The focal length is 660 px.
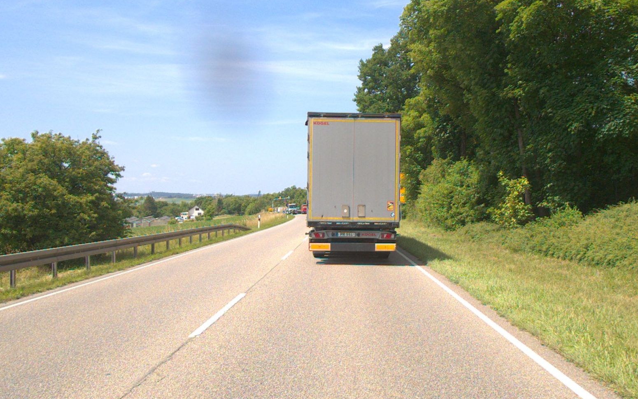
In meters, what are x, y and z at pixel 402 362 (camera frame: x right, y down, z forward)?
(0.83, 1.54, 6.56)

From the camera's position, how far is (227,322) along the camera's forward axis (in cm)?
900

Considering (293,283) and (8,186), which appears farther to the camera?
(8,186)

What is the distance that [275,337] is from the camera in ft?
26.3

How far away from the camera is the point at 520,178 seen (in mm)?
29285

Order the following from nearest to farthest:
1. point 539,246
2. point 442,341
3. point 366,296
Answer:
point 442,341 → point 366,296 → point 539,246

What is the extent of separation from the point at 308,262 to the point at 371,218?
96.2 inches

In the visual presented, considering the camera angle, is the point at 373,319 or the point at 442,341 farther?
the point at 373,319

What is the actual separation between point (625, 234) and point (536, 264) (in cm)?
265

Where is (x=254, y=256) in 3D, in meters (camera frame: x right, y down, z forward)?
(-2.09, 1.77, 21.58)

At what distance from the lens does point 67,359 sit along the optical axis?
715 centimetres

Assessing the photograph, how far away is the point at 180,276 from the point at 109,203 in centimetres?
740

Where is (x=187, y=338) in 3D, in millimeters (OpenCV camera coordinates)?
(-1558, 1573, 7974)

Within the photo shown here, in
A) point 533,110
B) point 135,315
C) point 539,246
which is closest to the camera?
point 135,315

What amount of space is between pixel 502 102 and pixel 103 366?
2445 cm

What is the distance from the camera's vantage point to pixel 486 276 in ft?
46.3

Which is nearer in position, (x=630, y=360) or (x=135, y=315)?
(x=630, y=360)

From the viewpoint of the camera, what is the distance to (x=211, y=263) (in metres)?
19.4

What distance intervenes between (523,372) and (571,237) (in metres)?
14.6

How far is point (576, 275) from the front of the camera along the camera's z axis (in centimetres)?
1639

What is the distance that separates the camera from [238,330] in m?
8.36

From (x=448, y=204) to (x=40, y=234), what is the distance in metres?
23.5

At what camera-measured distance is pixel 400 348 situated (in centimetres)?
727
